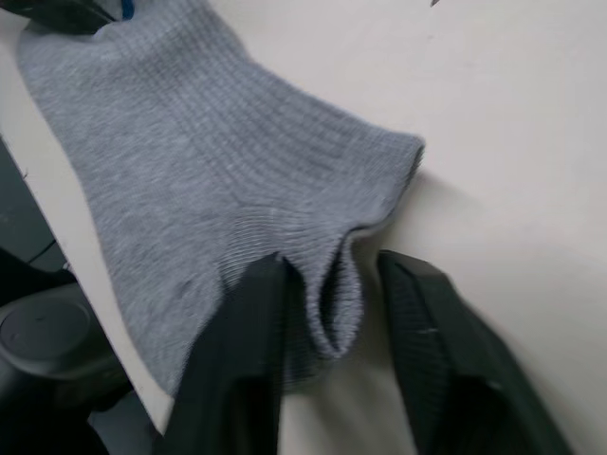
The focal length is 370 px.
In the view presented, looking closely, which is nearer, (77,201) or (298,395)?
(298,395)

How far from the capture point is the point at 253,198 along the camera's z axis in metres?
0.112

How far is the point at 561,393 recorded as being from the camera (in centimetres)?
8.5

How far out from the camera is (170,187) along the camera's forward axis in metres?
0.125

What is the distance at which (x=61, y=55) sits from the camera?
0.161m

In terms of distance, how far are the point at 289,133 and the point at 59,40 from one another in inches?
5.18

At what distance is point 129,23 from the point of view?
0.159 metres

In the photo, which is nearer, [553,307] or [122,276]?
[553,307]

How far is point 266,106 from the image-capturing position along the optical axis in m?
0.124

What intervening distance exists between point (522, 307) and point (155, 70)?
15.0 centimetres

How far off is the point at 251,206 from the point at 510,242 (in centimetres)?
7.4

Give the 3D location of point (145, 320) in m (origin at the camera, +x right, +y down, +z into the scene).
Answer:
(-0.048, 0.029, 0.111)

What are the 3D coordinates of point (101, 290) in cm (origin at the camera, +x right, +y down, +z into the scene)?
(-7.0, 2.2, 12.7)

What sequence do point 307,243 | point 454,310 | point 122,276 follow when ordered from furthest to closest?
1. point 122,276
2. point 307,243
3. point 454,310

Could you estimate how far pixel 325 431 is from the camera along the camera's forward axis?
0.096m

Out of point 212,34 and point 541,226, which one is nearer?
point 541,226

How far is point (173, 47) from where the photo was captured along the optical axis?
0.144 metres

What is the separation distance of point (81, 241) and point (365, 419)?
11.9cm

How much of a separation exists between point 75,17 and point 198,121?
0.098m

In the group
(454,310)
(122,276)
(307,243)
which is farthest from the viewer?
(122,276)

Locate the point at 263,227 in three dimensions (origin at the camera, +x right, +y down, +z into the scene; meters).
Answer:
(-0.011, 0.001, 0.105)

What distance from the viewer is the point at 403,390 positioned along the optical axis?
0.077 meters

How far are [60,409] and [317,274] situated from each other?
0.927 feet
